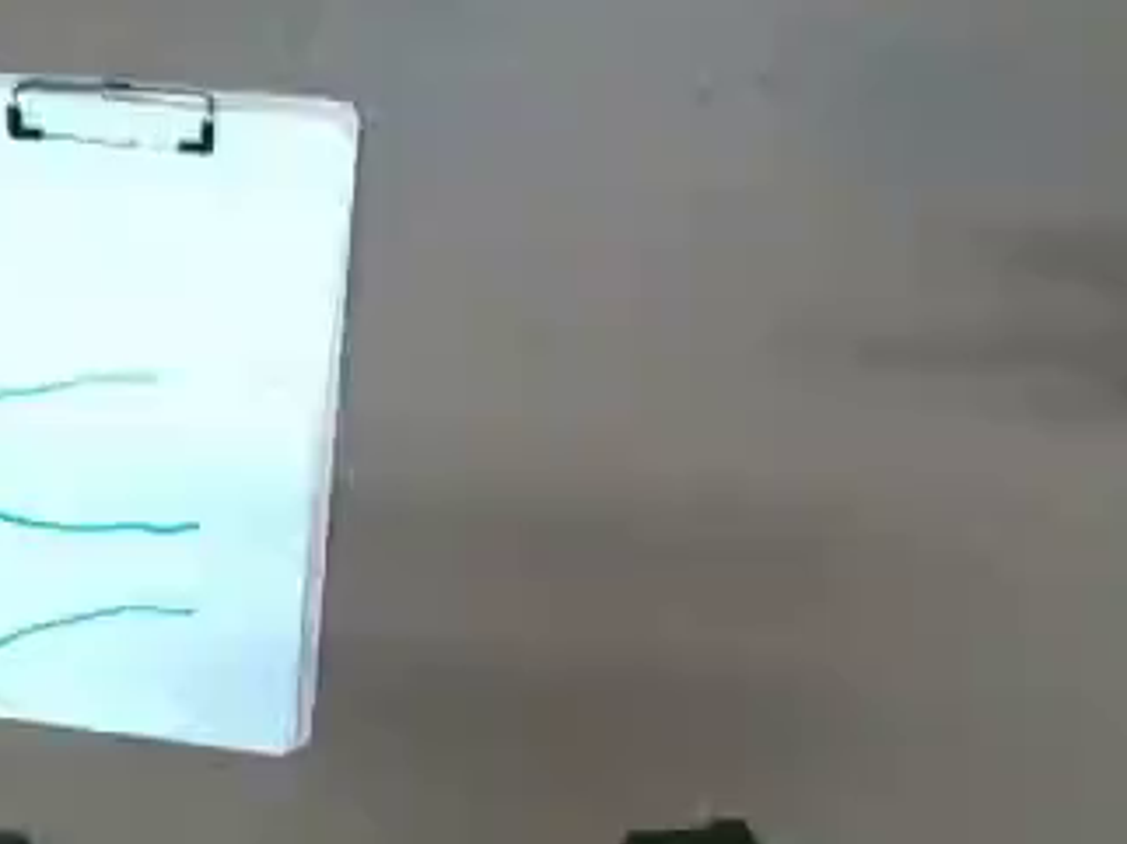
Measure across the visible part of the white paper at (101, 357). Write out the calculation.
True size ≈ 27.8 cm
Opposite edges: (72, 721), (118, 149)
Apparent size = sqrt((118 - 72)^2 + (721 - 149)^2) = 574 px
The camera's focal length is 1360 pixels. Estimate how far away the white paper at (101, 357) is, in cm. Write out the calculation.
Depth = focal length * true size / apparent size = 1360 * 27.8 / 574 = 65.9 cm
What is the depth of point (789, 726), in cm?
64.5
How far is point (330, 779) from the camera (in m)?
0.664
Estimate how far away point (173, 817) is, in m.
0.672
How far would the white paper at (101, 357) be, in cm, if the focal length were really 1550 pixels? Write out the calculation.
Depth = focal length * true size / apparent size = 1550 * 27.8 / 574 = 75.1 cm
